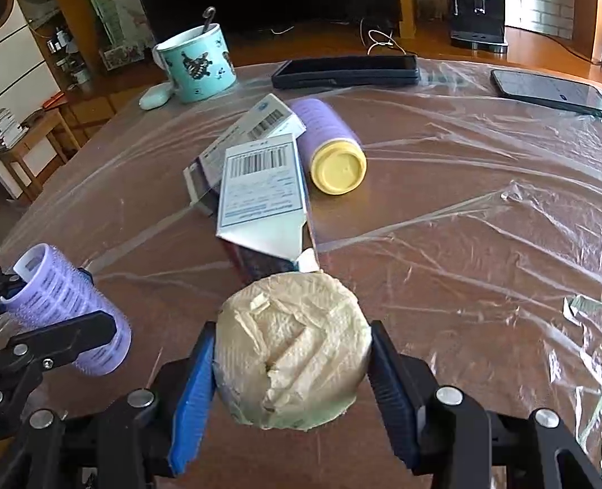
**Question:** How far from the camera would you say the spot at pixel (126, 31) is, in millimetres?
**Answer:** About 1792 millimetres

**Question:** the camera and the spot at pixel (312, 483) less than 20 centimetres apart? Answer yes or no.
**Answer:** Yes

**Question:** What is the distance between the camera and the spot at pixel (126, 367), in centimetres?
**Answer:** About 17.4 centimetres

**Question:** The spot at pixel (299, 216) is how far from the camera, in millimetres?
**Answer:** About 158 millimetres

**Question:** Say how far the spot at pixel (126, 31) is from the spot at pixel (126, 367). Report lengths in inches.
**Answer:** About 96.7 inches

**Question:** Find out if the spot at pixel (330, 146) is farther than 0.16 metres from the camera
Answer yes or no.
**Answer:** Yes

